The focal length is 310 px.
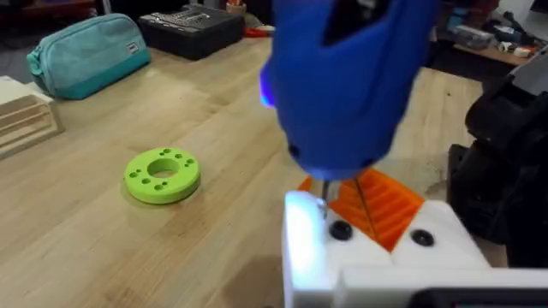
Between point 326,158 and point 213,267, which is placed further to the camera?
point 213,267

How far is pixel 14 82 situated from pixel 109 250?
315 mm

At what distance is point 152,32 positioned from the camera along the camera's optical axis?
27.89 inches

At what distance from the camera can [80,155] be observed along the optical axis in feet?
1.37

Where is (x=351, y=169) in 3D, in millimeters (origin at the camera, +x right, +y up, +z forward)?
(27, -4, 106)

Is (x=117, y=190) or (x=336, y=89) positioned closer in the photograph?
(x=336, y=89)

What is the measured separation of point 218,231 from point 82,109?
13.00 inches

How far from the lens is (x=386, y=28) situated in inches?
3.11

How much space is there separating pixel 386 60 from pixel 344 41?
0.01 metres

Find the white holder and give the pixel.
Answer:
(309,248)

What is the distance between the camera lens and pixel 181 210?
36.3cm

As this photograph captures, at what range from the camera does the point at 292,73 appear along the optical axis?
92 mm

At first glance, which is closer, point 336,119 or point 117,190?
point 336,119

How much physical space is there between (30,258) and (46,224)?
0.04m

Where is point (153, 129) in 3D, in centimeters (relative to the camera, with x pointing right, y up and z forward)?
(-18.2, 4.4, 48.3)

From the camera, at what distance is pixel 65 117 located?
0.48m

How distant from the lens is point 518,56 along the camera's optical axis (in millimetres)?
1286

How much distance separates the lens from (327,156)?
104 mm
